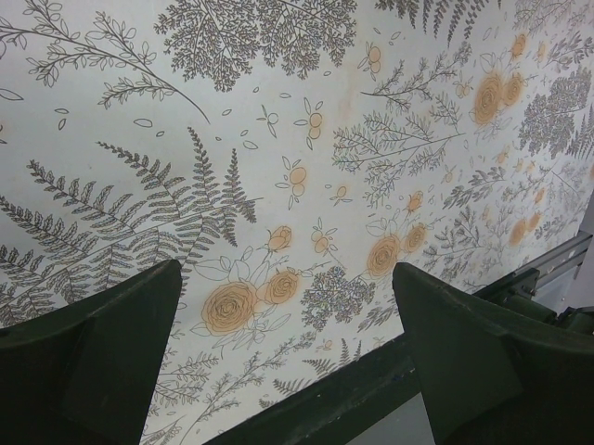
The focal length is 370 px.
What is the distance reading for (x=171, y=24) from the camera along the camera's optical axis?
166 mm

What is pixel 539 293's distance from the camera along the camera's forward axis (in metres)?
0.61

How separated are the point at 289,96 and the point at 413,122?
11.9cm

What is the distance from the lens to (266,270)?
0.823ft

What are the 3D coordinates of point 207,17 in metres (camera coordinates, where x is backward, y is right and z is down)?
(-0.174, -0.040, -0.101)

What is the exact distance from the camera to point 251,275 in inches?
9.63

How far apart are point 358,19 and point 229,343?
0.23 meters

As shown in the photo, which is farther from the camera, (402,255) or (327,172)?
(402,255)

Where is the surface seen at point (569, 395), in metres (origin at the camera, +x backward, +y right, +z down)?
(-0.057, 0.044, 0.027)

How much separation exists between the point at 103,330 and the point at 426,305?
93mm

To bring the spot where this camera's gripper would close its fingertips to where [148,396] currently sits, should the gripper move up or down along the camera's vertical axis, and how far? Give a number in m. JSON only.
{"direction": "down", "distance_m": 0.037}

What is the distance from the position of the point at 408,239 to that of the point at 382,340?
4.40 inches

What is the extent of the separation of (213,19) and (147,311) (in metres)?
0.14

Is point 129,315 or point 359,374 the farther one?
point 359,374

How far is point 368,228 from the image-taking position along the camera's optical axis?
0.30 metres

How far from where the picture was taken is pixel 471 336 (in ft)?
0.28

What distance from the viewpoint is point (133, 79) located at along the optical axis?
16.5cm

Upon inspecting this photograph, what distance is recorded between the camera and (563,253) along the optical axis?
1.972 ft

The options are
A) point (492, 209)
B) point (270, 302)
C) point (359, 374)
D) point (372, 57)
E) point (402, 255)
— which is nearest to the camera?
point (372, 57)

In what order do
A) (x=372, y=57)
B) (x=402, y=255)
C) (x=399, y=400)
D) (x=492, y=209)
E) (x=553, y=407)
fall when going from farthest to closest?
(x=399, y=400), (x=492, y=209), (x=402, y=255), (x=372, y=57), (x=553, y=407)

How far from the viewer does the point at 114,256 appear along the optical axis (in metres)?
0.19

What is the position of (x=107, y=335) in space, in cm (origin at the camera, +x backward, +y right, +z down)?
(-9.1, -4.6, 2.7)

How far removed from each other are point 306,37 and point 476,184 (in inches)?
9.91

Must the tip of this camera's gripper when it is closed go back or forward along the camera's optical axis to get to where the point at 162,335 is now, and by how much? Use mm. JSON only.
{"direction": "back", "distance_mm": 19}

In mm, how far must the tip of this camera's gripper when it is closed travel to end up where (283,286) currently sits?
119

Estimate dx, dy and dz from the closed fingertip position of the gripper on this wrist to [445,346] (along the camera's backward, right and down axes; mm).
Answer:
(48, 45, 16)
